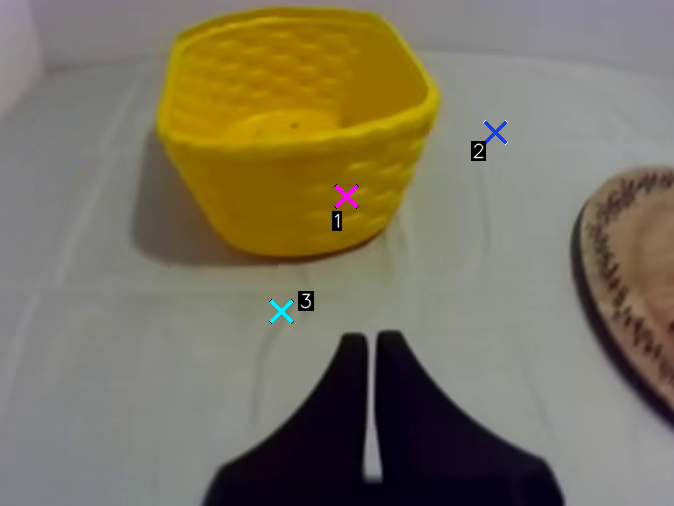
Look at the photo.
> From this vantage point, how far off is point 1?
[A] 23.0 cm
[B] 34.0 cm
[B]
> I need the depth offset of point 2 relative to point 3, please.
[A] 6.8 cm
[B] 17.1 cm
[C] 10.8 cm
[B]
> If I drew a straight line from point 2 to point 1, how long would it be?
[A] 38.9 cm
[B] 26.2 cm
[B]
